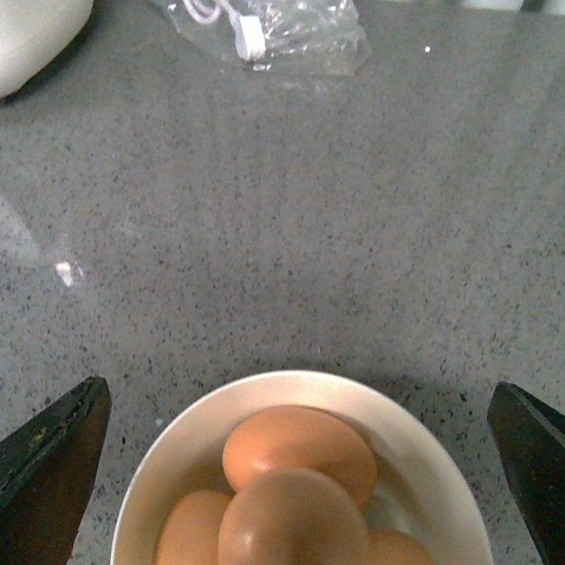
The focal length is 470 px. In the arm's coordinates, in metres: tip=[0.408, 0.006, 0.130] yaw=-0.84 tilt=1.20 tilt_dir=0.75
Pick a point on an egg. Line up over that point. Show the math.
Egg: pixel (283, 436)
Where the gripper would land: (289, 458)
Gap right in the picture: about -0.002 m
Gap up in the picture: about 0.018 m
Picture right, in the arm's axes = (cos(yaw), sin(yaw)) = (cos(-0.84), sin(-0.84)) = (0.667, -0.745)
Picture up, in the arm's axes = (-sin(yaw), cos(yaw)) = (0.745, 0.667)
Move = gap right * picture right + gap up * picture up = -0.002 * (0.667, -0.745) + 0.018 * (0.745, 0.667) = (0.012, 0.013) m
Target = tip + move = (0.408, 0.006) + (0.012, 0.013) = (0.420, 0.019) m
Length of the move = sqrt(0.012^2 + 0.013^2) = 0.018 m
Lined up to begin with (within 0.02 m)? 0.018 < 0.02, so yes
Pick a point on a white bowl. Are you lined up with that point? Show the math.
White bowl: pixel (422, 499)
Where the gripper would land: (289, 458)
Gap right in the picture: about 0.047 m
Gap up in the picture: about 0.000 m
Picture right, in the arm's axes = (cos(yaw), sin(yaw)) = (cos(-0.84), sin(-0.84)) = (0.667, -0.745)
Picture up, in the arm's axes = (-sin(yaw), cos(yaw)) = (0.745, 0.667)
Move = gap right * picture right + gap up * picture up = 0.047 * (0.667, -0.745) + 0.000 * (0.745, 0.667) = (0.031, -0.035) m
Target = tip + move = (0.408, 0.006) + (0.031, -0.035) = (0.439, -0.029) m
Length of the move = sqrt(0.031^2 + (-0.035)^2) = 0.047 m
Lined up (within 0.02 m)? 0.047 >= 0.02, so no
